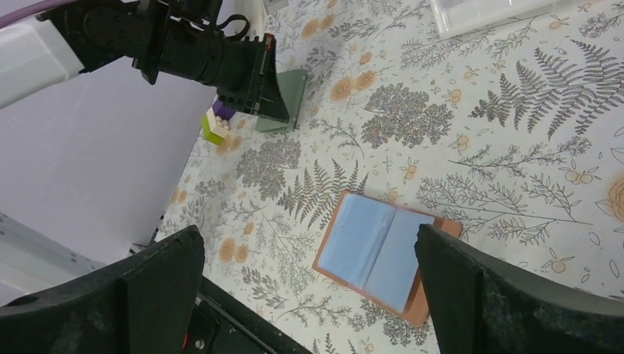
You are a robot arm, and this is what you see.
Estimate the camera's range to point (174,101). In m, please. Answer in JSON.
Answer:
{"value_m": 0.850}
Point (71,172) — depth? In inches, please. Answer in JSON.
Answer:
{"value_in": 28.8}
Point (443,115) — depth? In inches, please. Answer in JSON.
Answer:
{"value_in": 16.2}
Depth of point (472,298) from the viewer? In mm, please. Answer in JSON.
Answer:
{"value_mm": 96}
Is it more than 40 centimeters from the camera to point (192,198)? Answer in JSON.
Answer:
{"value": true}
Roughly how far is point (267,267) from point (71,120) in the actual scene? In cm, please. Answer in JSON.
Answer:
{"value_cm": 51.4}
